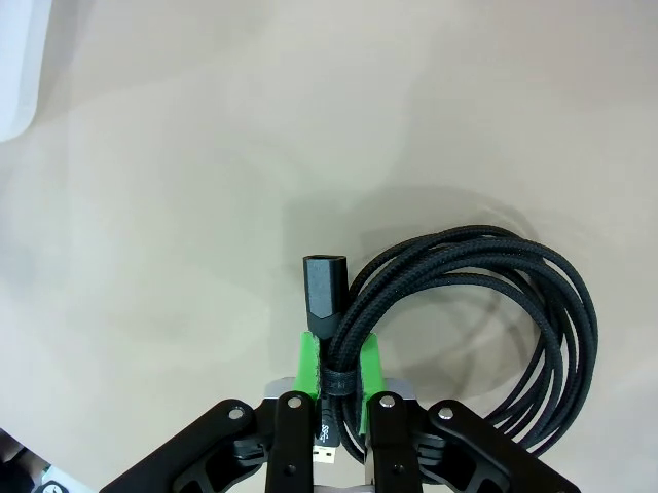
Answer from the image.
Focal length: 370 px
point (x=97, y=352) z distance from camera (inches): 8.5
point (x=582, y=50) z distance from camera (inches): 4.7
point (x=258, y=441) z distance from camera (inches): 3.6
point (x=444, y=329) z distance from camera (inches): 6.7
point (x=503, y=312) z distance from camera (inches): 6.4
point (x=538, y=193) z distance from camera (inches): 5.6
